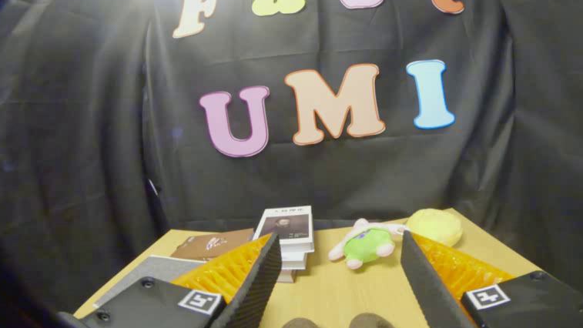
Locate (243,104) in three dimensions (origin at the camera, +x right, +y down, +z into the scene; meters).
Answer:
(-0.195, -0.262, 0.960)

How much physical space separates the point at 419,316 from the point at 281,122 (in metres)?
0.830

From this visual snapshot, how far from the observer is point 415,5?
0.740m

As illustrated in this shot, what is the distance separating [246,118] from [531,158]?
1150mm

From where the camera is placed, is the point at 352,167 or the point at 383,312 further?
the point at 352,167

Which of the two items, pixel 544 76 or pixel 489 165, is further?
pixel 489 165

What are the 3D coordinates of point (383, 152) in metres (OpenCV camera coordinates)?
(0.333, -0.044, 0.879)

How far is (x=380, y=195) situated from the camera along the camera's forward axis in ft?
2.974

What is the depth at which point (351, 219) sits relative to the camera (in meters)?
0.952

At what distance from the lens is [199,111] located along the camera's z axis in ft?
3.276

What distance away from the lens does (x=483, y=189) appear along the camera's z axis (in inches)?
31.95

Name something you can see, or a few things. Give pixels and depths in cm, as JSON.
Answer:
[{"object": "flat brown book", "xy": [209, 245], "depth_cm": 71.6}, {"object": "light wooden table", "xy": [339, 295], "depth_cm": 49.3}]

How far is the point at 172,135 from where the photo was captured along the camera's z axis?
1.035 metres

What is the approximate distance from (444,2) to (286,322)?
1357 millimetres

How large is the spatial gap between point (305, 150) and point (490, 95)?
31.22 inches

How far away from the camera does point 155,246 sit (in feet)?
2.734

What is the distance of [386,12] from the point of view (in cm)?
77.5
